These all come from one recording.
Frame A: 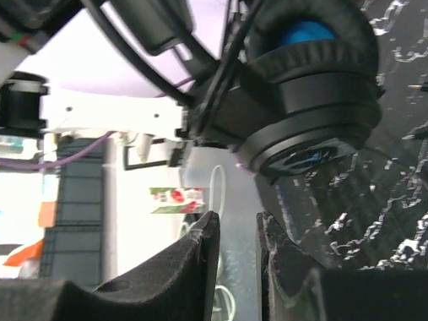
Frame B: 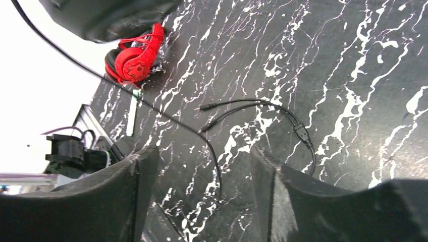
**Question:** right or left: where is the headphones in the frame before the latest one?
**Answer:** Right.

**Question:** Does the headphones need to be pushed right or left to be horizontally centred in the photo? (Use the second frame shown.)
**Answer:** Right.

